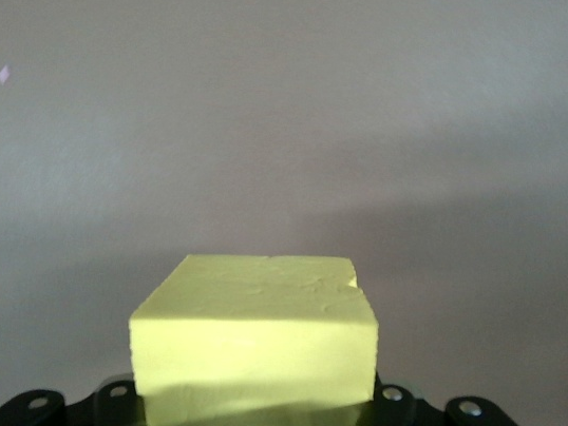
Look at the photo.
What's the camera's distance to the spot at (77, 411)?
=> 111 mm
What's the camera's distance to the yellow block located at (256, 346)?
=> 102 mm
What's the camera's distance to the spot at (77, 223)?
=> 312 mm
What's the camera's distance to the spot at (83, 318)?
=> 323 mm
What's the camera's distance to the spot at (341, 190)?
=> 314 mm
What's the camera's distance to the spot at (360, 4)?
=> 296 mm
